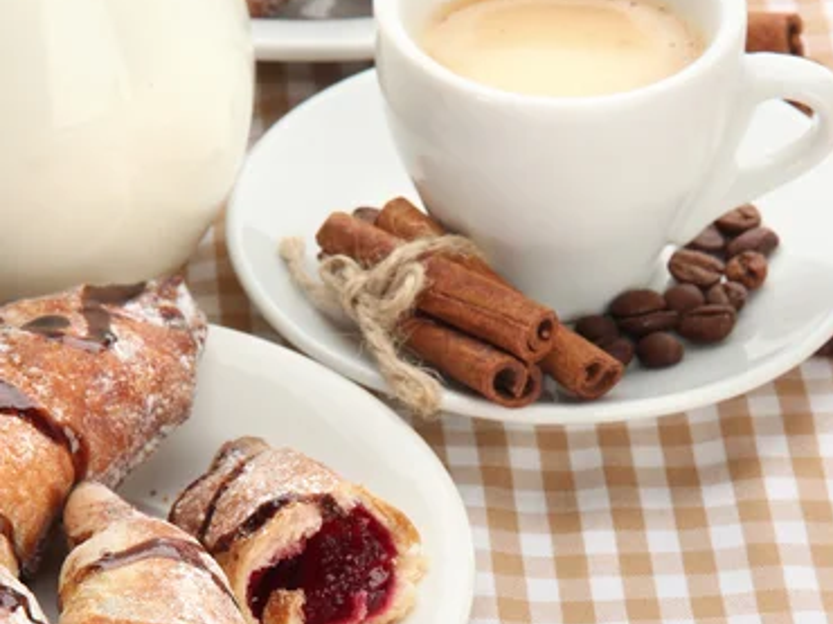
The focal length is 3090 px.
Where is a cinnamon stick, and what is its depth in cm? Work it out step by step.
Pixel: (566, 343)
Endpoints: (388, 203), (611, 390)
Size in pixels = sqrt((611 - 388)^2 + (390 - 203)^2) = 291 px
Actual size ≈ 5.5 cm
Distance = focal length * actual size / size in pixels = 3090 * 5.5 / 291 = 58.4 cm
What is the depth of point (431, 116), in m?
0.588
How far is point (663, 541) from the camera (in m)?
0.582
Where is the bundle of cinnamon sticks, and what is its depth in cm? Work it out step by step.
Pixel: (473, 316)
Endpoints: (332, 215), (595, 399)
Size in pixels = sqrt((595 - 332)^2 + (399 - 215)^2) = 321 px
Actual size ≈ 6.1 cm
Distance = focal length * actual size / size in pixels = 3090 * 6.1 / 321 = 58.7 cm
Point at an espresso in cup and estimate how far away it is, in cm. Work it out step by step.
Pixel: (561, 39)
Endpoints: (422, 34), (703, 43)
Size in pixels = sqrt((703 - 422)^2 + (43 - 34)^2) = 281 px
Actual size ≈ 5.6 cm
Distance = focal length * actual size / size in pixels = 3090 * 5.6 / 281 = 61.6 cm
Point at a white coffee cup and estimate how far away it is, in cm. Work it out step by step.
Pixel: (586, 149)
Endpoints: (374, 5), (784, 181)
Size in pixels = sqrt((784 - 374)^2 + (181 - 5)^2) = 446 px
Actual size ≈ 8.6 cm
Distance = focal length * actual size / size in pixels = 3090 * 8.6 / 446 = 59.6 cm
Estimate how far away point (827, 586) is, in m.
0.572
